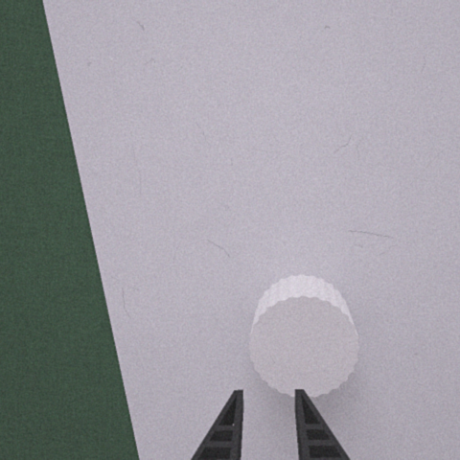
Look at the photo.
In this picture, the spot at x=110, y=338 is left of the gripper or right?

left

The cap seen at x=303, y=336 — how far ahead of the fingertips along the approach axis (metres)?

0.030m

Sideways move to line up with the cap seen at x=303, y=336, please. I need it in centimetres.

right 1.5cm

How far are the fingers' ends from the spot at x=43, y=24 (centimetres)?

19.3cm

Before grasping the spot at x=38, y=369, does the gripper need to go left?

yep

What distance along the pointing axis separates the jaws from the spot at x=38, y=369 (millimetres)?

64mm

